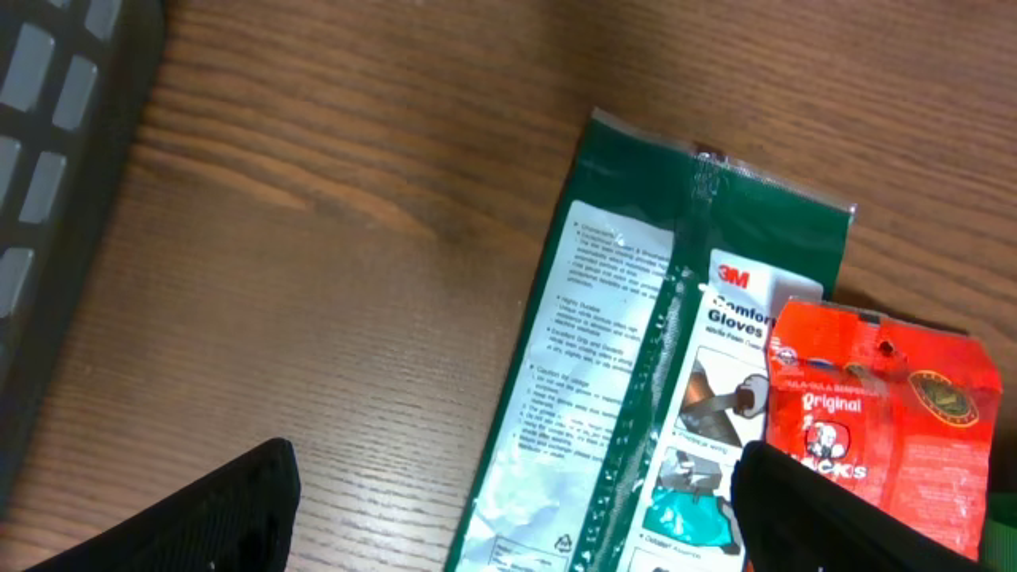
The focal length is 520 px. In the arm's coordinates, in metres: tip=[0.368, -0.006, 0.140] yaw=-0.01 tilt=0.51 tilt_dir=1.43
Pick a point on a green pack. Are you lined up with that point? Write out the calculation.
Green pack: at (684, 237)
Spot straight below the gripper: (481, 373)
Offset right in the picture ≈ 0.094 m
Offset up in the picture ≈ 0.066 m
Picture right, in the arm's axes = (cos(yaw), sin(yaw)) = (cos(-0.01), sin(-0.01)) = (1.000, -0.010)
Picture up, in the arm's axes = (-sin(yaw), cos(yaw)) = (0.010, 1.000)
Move = offset right × picture right + offset up × picture up = 0.094 × (1.000, -0.010) + 0.066 × (0.010, 1.000) = (0.095, 0.065) m
Target = tip + move = (0.368, -0.006) + (0.095, 0.065) = (0.463, 0.059) m
Distance to move = √(0.095² + 0.065²) = 0.115 m
Lined up (within 0.02 m)? 0.115 ≥ 0.02, so no
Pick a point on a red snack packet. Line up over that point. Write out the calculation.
Red snack packet: at (884, 383)
Spot straight below the gripper: (481, 373)
Offset right in the picture ≈ 0.177 m
Offset up in the picture ≈ 0.000 m
Picture right, in the arm's axes = (cos(yaw), sin(yaw)) = (cos(-0.01), sin(-0.01)) = (1.000, -0.010)
Picture up, in the arm's axes = (-sin(yaw), cos(yaw)) = (0.010, 1.000)
Move = offset right × picture right + offset up × picture up = 0.177 × (1.000, -0.010) + 0.000 × (0.010, 1.000) = (0.177, -0.002) m
Target = tip + move = (0.368, -0.006) + (0.177, -0.002) = (0.545, -0.008) m
Distance to move = √(0.177² + (-0.002)²) = 0.177 m
Lined up before moving (within 0.02 m)? 0.177 ≥ 0.02, so no
